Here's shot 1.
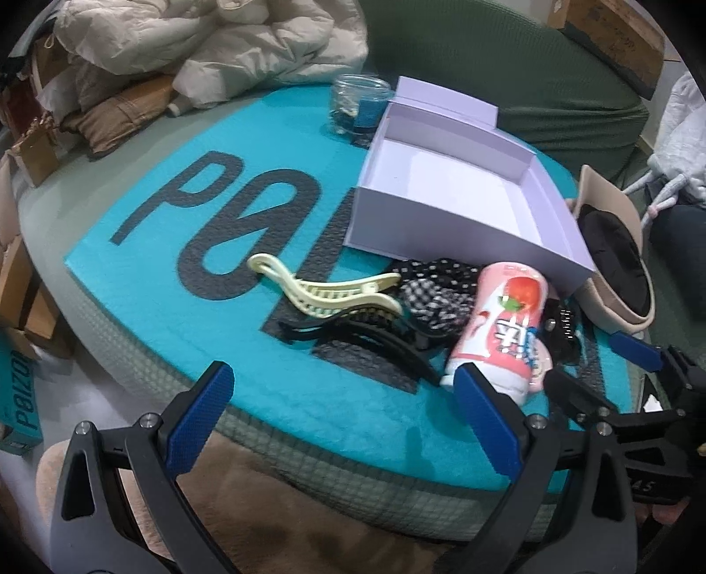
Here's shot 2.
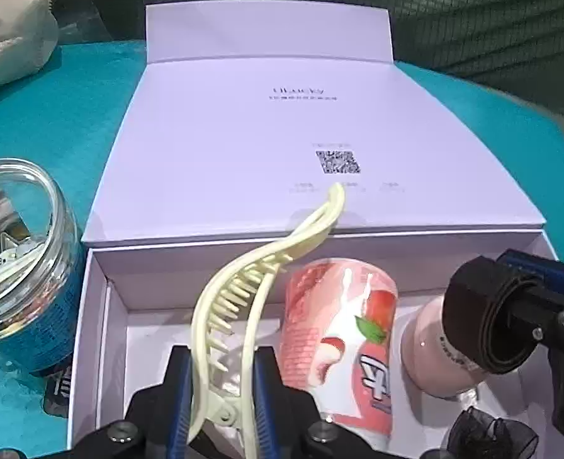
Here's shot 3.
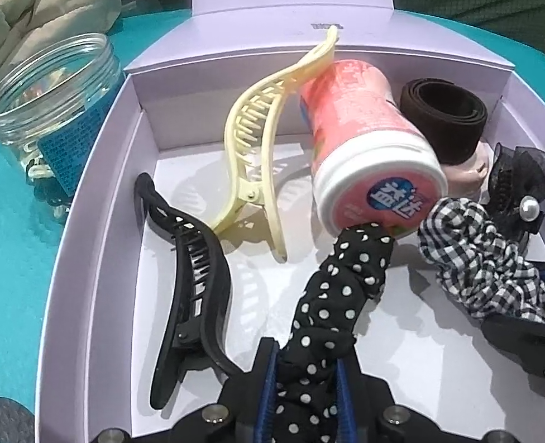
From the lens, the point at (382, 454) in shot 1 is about one hundred forty-nine millimetres away.
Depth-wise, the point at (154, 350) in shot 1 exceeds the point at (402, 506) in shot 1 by thirty-two millimetres.
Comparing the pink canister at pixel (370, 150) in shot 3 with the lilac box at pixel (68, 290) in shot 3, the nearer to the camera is the lilac box.
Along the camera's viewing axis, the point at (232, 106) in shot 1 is four hundred twenty-two millimetres out.
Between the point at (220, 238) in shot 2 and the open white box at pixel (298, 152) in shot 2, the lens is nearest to the point at (220, 238) in shot 2.
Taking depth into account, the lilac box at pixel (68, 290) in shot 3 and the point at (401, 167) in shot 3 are one hundred fifteen millimetres apart.
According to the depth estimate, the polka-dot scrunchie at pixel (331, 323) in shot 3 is one hundred nine millimetres from the camera.
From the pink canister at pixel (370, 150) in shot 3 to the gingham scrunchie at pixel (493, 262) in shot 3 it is sixty-two millimetres.
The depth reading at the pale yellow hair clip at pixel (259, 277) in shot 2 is one hundred twenty-six millimetres.
